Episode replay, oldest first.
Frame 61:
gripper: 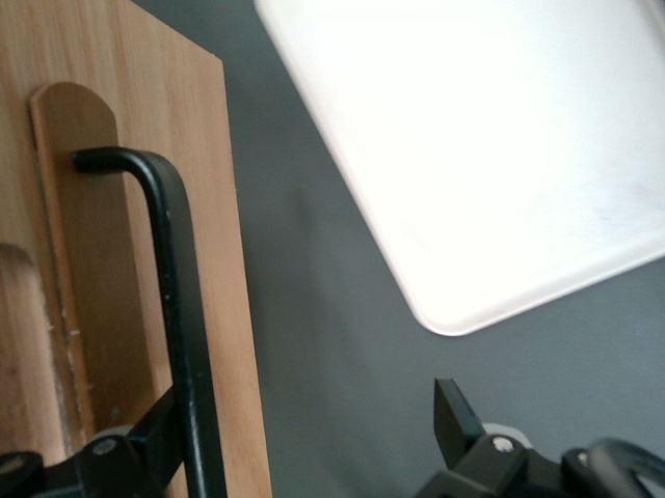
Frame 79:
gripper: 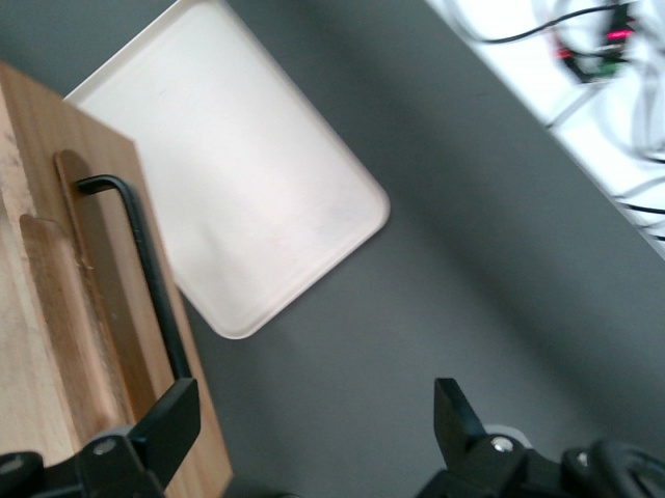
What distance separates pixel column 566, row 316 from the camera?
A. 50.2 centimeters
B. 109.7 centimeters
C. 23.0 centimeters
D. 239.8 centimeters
A.
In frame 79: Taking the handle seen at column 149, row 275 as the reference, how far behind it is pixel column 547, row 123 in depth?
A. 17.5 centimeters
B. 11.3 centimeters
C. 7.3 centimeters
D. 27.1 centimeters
D.
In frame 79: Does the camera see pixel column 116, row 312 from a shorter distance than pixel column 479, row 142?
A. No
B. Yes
B.
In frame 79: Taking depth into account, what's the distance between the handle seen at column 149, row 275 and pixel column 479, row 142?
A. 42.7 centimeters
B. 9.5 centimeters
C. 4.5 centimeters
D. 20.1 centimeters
A.
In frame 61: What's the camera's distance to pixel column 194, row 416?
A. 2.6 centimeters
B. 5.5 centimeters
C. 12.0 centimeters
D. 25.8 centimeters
C.
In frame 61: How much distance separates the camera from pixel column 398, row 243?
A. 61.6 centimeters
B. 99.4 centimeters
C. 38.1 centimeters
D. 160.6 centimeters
C.
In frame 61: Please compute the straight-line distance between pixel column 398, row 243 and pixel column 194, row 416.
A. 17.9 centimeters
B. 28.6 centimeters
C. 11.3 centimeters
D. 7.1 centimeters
B.
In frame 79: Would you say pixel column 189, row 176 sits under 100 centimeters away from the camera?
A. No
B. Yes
B.
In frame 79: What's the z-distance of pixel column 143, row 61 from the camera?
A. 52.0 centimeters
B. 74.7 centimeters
A.
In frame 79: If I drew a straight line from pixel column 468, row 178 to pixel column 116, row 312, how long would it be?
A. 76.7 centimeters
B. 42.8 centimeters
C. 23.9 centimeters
B.
